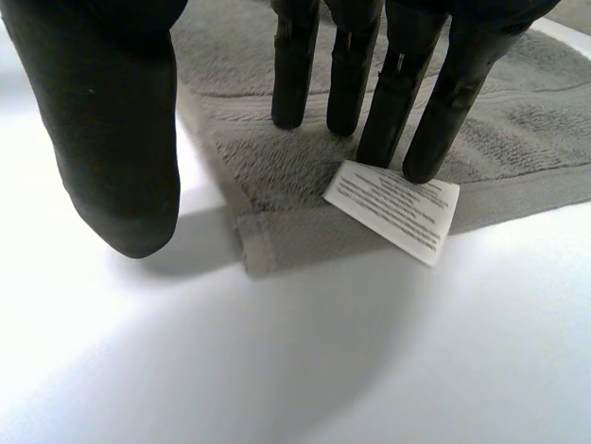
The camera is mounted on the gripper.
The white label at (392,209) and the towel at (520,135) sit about 11.5cm from each other.
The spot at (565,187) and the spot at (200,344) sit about 18.8cm from each other.
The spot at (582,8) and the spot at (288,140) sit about 69.9cm from each other.
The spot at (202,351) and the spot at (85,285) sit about 4.0cm from each other.
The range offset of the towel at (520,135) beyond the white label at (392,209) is 6.0cm.
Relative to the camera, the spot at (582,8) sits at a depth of 59.5cm.
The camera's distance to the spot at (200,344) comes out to 10.4cm.
